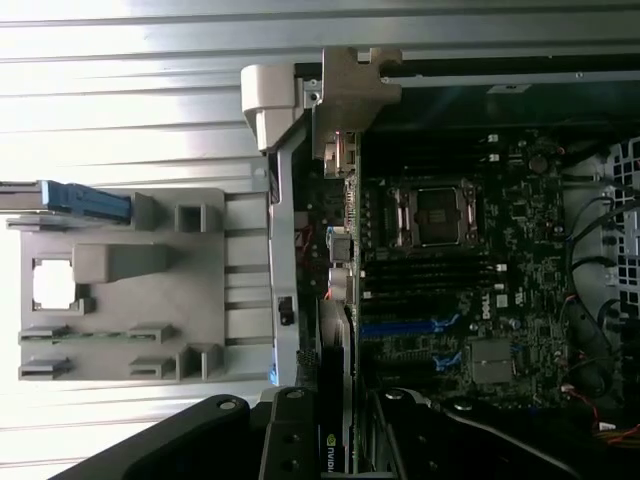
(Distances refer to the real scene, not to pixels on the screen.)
How far apart, point to point, are the spot at pixel (591, 400) and the spot at pixel (289, 186)? Roughly is fine.
Answer: 400 millimetres
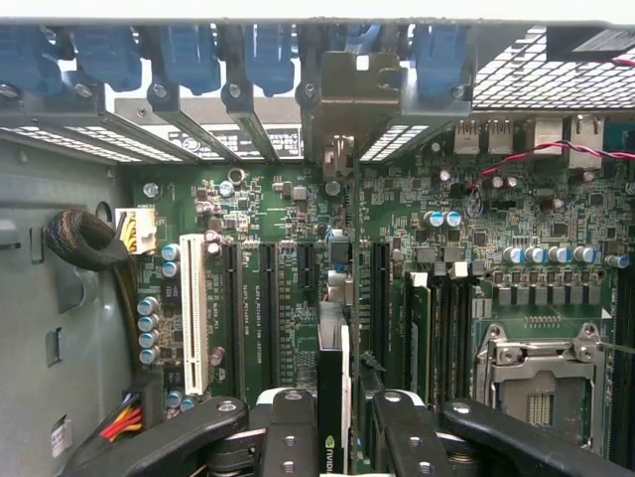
How far apart, point to point, are the spot at pixel (394, 337) and the spot at pixel (439, 147)? Roughly is fine.
Answer: 107 millimetres
